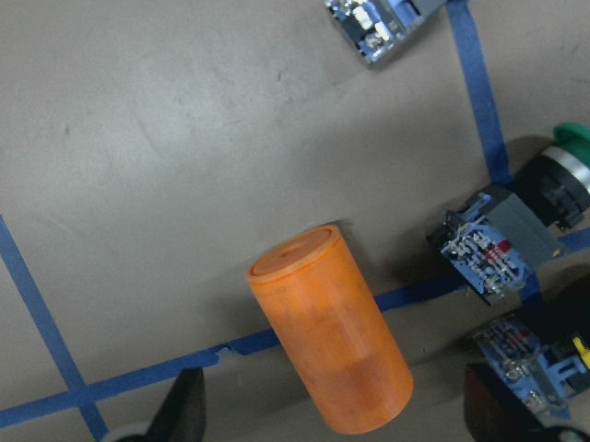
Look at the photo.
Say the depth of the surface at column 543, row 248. 176 millimeters
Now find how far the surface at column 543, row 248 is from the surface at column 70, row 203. 214 millimeters
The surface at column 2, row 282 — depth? 215 millimeters
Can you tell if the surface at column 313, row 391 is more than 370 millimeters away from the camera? no
